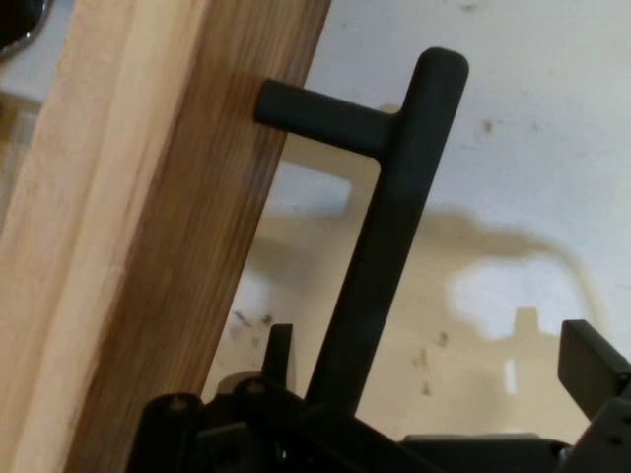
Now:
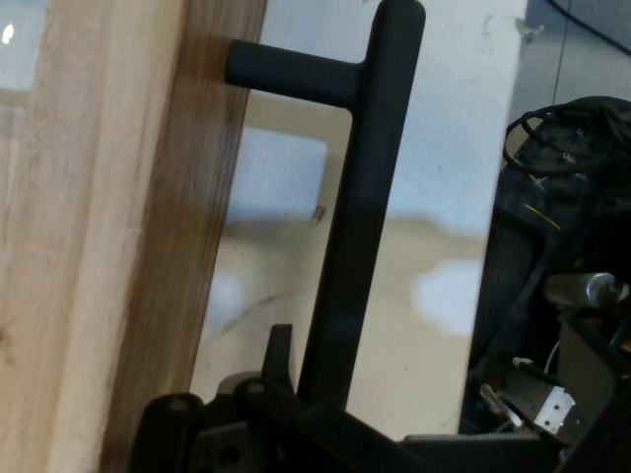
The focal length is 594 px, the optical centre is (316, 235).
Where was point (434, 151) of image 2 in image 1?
out of view
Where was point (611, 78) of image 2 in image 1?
out of view
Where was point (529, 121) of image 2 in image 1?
out of view
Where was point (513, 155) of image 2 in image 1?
out of view
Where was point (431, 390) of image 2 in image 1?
out of view
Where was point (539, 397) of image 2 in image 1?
out of view
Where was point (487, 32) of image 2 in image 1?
out of view
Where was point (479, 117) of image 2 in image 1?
out of view
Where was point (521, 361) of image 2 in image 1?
out of view
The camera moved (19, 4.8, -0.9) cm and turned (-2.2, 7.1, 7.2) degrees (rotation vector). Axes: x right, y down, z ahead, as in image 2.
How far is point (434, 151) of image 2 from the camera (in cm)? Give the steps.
Same point in image 1: out of view, so can't triangulate
Depth ≈ 24.8 cm
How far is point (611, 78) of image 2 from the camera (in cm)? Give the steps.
Same point in image 1: out of view, so can't triangulate
Depth ≈ 85.2 cm
